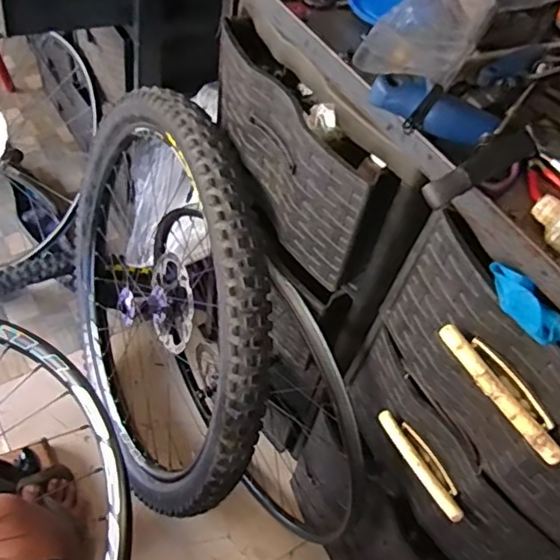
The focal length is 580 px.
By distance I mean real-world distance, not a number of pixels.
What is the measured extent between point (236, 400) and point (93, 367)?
23.40 inches

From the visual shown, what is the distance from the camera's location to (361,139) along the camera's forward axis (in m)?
0.574

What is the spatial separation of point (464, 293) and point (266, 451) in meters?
0.635

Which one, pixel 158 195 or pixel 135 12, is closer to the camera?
pixel 135 12

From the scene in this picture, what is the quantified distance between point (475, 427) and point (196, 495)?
0.406 m

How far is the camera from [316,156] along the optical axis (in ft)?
1.968

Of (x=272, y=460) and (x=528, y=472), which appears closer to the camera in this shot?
(x=528, y=472)

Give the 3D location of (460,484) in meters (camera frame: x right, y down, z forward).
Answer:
(0.200, 0.228, 0.648)

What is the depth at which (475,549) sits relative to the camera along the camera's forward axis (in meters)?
0.677

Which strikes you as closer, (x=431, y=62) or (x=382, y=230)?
(x=431, y=62)

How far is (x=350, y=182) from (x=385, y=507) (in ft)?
1.535

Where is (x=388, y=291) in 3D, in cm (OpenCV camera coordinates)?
(12.5, 1.4, 68.0)

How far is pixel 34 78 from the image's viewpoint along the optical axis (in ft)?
5.960

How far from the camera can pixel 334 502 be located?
0.907 metres

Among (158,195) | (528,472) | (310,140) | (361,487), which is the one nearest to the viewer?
(528,472)

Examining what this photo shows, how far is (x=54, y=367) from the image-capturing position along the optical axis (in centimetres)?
65.8

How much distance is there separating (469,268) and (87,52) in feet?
3.439

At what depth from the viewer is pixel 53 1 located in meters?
0.914

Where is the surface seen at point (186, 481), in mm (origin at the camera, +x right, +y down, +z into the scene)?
(-137, 296, 831)

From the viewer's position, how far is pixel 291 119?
24.50 inches

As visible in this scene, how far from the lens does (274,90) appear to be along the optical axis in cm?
63.9

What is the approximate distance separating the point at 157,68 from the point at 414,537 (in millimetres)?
903

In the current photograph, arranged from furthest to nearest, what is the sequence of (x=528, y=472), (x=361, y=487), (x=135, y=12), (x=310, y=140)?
(x=135, y=12)
(x=361, y=487)
(x=310, y=140)
(x=528, y=472)
